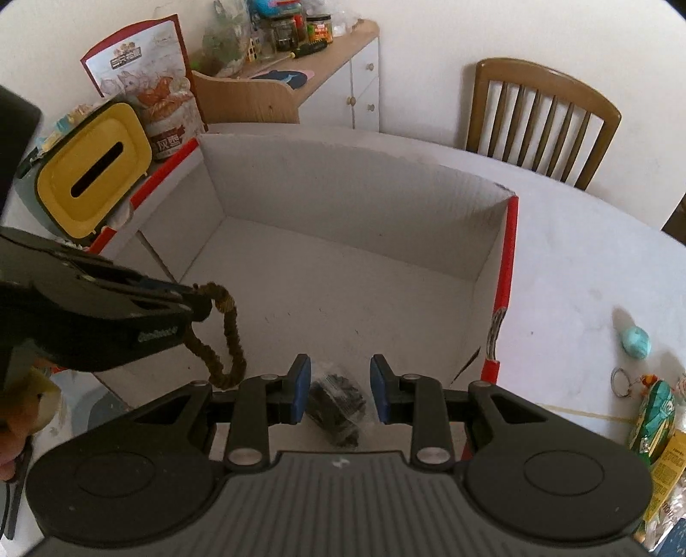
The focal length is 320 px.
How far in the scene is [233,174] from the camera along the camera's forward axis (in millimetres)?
283

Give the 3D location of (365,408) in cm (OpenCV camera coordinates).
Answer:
(1.8, 8.4, 20.8)

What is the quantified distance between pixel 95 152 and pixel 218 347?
0.31 metres

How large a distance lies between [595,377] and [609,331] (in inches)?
2.26

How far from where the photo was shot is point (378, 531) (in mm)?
37

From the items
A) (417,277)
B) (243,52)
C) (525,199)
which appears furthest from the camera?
(243,52)

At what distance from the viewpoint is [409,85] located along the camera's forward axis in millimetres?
877

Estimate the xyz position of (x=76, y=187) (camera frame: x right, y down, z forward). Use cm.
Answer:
(-32.9, -12.3, 28.8)

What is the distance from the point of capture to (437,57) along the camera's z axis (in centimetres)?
76.5

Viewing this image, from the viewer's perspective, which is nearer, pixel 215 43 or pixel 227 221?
pixel 227 221

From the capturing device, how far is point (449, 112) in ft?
2.97

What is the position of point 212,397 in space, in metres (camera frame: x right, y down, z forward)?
(-0.036, 0.032, 0.082)

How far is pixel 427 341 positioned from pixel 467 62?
0.92 meters

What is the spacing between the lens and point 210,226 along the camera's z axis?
0.32 meters

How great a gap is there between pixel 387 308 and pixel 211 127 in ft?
1.46

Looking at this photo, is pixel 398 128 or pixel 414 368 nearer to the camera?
pixel 414 368

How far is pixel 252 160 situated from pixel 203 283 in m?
0.13

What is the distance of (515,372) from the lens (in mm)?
230

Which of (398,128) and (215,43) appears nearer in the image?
(215,43)

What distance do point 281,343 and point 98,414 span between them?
201mm

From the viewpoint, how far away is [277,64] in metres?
0.57

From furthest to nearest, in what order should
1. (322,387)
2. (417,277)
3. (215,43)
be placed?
(215,43) > (417,277) > (322,387)

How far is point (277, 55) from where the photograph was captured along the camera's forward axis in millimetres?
602
